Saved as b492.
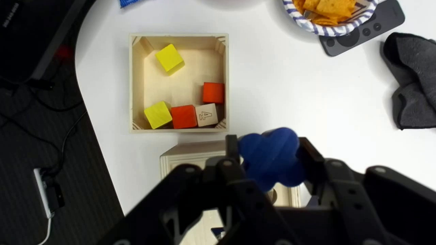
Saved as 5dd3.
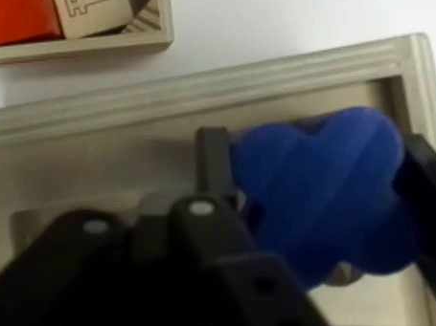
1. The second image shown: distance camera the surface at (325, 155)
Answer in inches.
approximately 5.8 inches
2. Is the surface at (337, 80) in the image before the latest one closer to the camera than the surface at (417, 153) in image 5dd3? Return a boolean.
false
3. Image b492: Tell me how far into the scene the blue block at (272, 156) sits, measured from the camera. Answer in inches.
approximately 5.6 inches
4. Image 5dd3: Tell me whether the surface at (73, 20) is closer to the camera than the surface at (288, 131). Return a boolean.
false
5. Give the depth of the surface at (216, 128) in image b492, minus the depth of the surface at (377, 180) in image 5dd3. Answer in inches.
7.2 inches
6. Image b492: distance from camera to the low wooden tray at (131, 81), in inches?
approximately 12.8 inches
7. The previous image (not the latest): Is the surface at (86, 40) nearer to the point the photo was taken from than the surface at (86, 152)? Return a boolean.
true
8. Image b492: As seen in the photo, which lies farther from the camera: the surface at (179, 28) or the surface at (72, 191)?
the surface at (72, 191)
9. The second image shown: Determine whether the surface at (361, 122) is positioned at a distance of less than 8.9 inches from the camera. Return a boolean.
true
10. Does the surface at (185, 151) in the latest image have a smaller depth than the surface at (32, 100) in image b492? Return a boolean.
true
